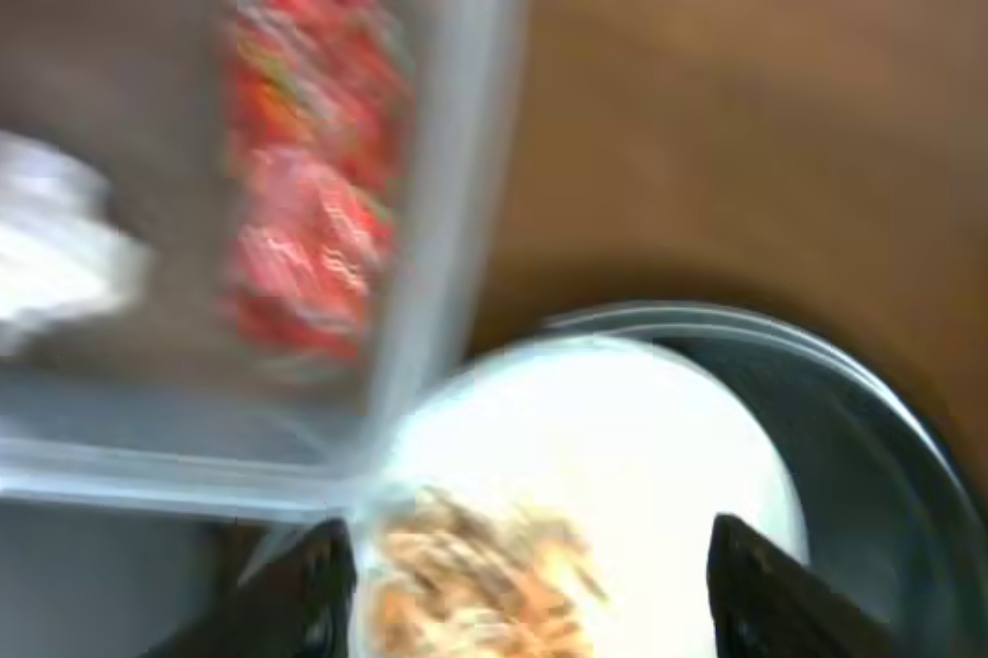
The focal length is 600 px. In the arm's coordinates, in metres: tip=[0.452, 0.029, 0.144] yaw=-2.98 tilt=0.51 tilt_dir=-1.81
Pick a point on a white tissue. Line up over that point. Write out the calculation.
White tissue: at (34, 243)
Where the gripper would land: (454, 426)
Gap right in the picture ~ -0.148 m
Gap up in the picture ~ 0.065 m
Picture right, in the arm's axes = (cos(yaw), sin(yaw)) = (cos(-2.98), sin(-2.98)) = (-0.987, -0.161)
Picture up, in the arm's axes = (-sin(yaw), cos(yaw)) = (0.161, -0.987)
Move = gap right * picture right + gap up * picture up = -0.148 * (-0.987, -0.161) + 0.065 * (0.161, -0.987) = (0.157, -0.040) m
Target = tip + move = (0.452, 0.029) + (0.157, -0.040) = (0.609, -0.011) m
Length of the move = sqrt(0.157**2 + (-0.040)**2) = 0.162 m
Lined up to begin with (within 0.02 m)? 0.162 >= 0.02, so no
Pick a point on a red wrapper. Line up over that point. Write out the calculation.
Red wrapper: at (314, 206)
Where the gripper would land: (454, 426)
Gap right in the picture ~ -0.053 m
Gap up in the picture ~ 0.084 m
Picture right, in the arm's axes = (cos(yaw), sin(yaw)) = (cos(-2.98), sin(-2.98)) = (-0.987, -0.161)
Picture up, in the arm's axes = (-sin(yaw), cos(yaw)) = (0.161, -0.987)
Move = gap right * picture right + gap up * picture up = -0.053 * (-0.987, -0.161) + 0.084 * (0.161, -0.987) = (0.066, -0.074) m
Target = tip + move = (0.452, 0.029) + (0.066, -0.074) = (0.518, -0.045) m
Length of the move = sqrt(0.066**2 + (-0.074)**2) = 0.099 m
Lined up to begin with (within 0.02 m)? 0.099 >= 0.02, so no
